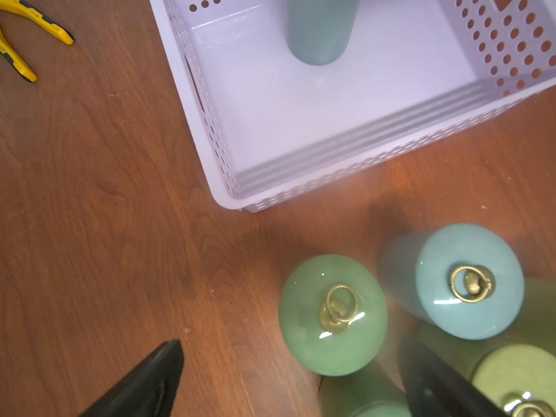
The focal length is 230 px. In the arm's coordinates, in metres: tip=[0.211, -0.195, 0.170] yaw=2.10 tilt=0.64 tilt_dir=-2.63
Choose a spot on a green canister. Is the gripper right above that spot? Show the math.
Green canister: at (333, 309)
Where the gripper would land: (291, 307)
Offset right in the image ≈ 0.028 m
Offset up in the image ≈ 0.000 m
Image right, in the arm's axes = (cos(yaw), sin(yaw)) = (cos(2.10), sin(2.10)) = (-0.505, 0.863)
Image up, in the arm's axes = (-sin(yaw), cos(yaw)) = (-0.863, -0.505)
Move = offset right · image right + offset up · image up = 0.028 · (-0.505, 0.863) + 0.000 · (-0.863, -0.505) = (-0.014, 0.024) m
New position = tip + move = (0.211, -0.195) + (-0.014, 0.024) = (0.197, -0.171) m
Length of the move = √((-0.014)² + 0.024²) = 0.028 m
Lined up (within 0.02 m)? 0.028 ≥ 0.02, so no
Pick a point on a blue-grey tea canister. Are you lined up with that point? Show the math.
Blue-grey tea canister: at (451, 270)
Where the gripper would land: (291, 307)
Offset right in the image ≈ 0.114 m
Offset up in the image ≈ 0.023 m
Image right, in the arm's axes = (cos(yaw), sin(yaw)) = (cos(2.10), sin(2.10)) = (-0.505, 0.863)
Image up, in the arm's axes = (-sin(yaw), cos(yaw)) = (-0.863, -0.505)
Move = offset right · image right + offset up · image up = 0.114 · (-0.505, 0.863) + 0.023 · (-0.863, -0.505) = (-0.077, 0.087) m
New position = tip + move = (0.211, -0.195) + (-0.077, 0.087) = (0.134, -0.108) m
Length of the move = √((-0.077)² + 0.087²) = 0.116 m
Lined up (within 0.02 m)? 0.116 ≥ 0.02, so no
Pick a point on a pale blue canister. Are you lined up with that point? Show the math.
Pale blue canister: at (321, 21)
Where the gripper would land: (291, 307)
Offset right in the image ≈ 0.031 m
Offset up in the image ≈ 0.247 m
Image right, in the arm's axes = (cos(yaw), sin(yaw)) = (cos(2.10), sin(2.10)) = (-0.505, 0.863)
Image up, in the arm's axes = (-sin(yaw), cos(yaw)) = (-0.863, -0.505)
Move = offset right · image right + offset up · image up = 0.031 · (-0.505, 0.863) + 0.247 · (-0.863, -0.505) = (-0.229, -0.098) m
New position = tip + move = (0.211, -0.195) + (-0.229, -0.098) = (-0.018, -0.293) m
Length of the move = √((-0.229)² + (-0.098)²) = 0.249 m
Lined up (within 0.02 m)? 0.249 ≥ 0.02, so no
